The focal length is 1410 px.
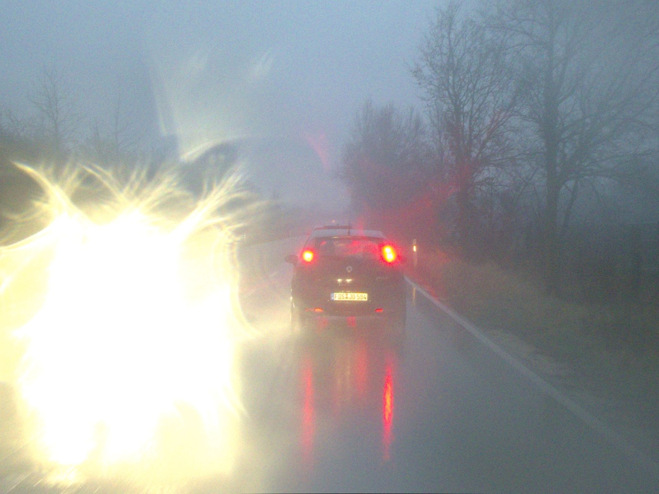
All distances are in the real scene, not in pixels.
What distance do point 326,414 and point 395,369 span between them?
1126mm

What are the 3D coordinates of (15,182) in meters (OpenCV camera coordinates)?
(-9.93, -2.02, 44.82)

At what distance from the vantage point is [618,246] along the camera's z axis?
32320mm

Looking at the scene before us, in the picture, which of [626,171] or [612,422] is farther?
[626,171]

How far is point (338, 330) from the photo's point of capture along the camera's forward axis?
19.3 m

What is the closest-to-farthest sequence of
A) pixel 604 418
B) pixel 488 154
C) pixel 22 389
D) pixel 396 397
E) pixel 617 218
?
pixel 604 418 < pixel 22 389 < pixel 396 397 < pixel 617 218 < pixel 488 154

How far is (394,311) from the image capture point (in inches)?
759

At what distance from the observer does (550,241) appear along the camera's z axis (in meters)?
34.8

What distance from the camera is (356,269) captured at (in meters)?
19.3

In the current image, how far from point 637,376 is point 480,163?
45.3 meters

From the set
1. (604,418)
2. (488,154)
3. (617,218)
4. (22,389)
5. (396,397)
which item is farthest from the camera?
(488,154)

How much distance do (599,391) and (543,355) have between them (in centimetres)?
363

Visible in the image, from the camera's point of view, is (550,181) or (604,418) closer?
(604,418)

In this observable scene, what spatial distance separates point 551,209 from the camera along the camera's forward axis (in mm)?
34849

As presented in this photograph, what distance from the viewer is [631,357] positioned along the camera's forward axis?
630 inches

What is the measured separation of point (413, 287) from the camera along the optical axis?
19204 millimetres

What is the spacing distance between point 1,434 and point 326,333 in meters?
9.25

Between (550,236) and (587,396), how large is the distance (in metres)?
22.1

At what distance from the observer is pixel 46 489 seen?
324 inches

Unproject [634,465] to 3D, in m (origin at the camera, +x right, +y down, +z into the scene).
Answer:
(2.05, 1.46, 9.44)

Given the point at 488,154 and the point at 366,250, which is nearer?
the point at 366,250

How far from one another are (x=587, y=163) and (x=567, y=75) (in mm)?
2196

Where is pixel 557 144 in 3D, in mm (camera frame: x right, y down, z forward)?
(5504, -2468, 33960)
